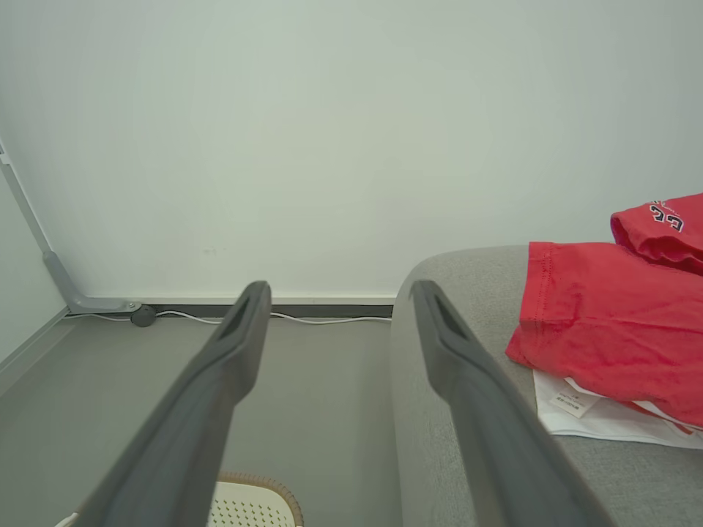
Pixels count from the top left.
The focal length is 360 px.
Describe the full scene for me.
Two dark gripper fingers reach into view in front of a plain pale wall and a grey floor. On the right, red and white fabric items lie on a grey upholstered piece, and part of a cream perforated object with a tan rim shows at the bottom. A thin white cable runs along the base of the wall.
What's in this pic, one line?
A gripper's view of a room corner with pale walls, a grey floor and red and white fabric on a grey upholstered piece.
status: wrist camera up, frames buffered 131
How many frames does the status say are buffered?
The status says 131 frames are buffered.
Taking 400 millimetres as the threshold, is the clothing near (652, 336) beyond it from the camera? Answer in JSON.
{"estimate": false}
Is it the spot at pixel (687, 265) or the spot at pixel (351, 165) that's closer to the camera? Answer in JSON.
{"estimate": "spot at pixel (687, 265)"}
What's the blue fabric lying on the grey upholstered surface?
The fabric on the grey surface is red and white, not blue.
How much distance separates the camera from the spot at pixel (496, 298) in mm? Answer in JSON.
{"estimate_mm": 426}
What is the distance between the spot at pixel (498, 81) and the clothing near (652, 336), measured point to point in mm? Answer in JSON.
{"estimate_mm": 536}
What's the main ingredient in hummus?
Chickpeas
